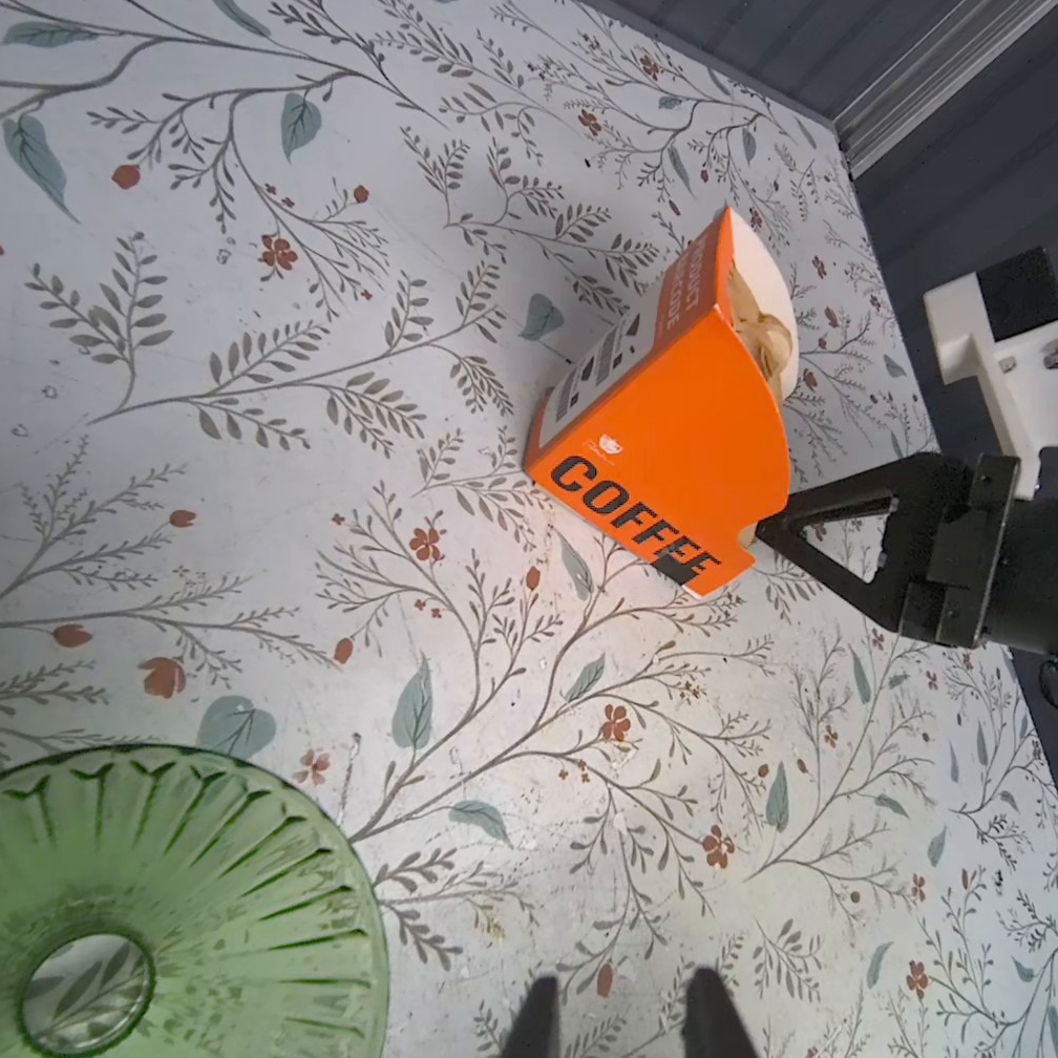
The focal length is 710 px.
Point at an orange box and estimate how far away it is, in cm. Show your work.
Position in the image: (660, 448)
Opposite edges: (614, 326), (786, 493)
Size in pixels = sqrt((786 - 614)**2 + (493 - 326)**2) = 240 px
True size ~ 9.1 cm
Depth = focal length * true size / size in pixels = 710 * 9.1 / 240 = 26.9 cm
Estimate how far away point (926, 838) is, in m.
0.43
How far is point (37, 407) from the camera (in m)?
0.20
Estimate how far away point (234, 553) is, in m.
0.23
